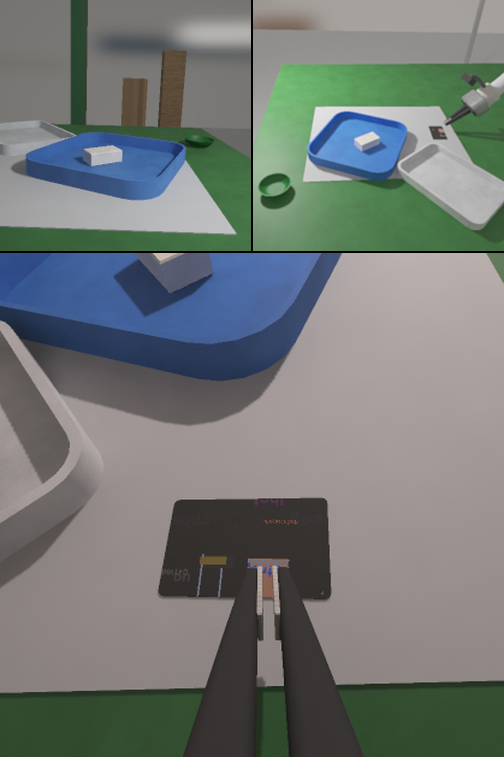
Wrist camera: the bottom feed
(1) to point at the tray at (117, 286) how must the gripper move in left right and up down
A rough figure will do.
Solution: left: 0.13m, then up: 0.14m
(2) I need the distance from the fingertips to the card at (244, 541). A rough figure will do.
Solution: around 0.04m
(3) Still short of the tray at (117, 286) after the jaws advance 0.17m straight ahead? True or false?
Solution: true
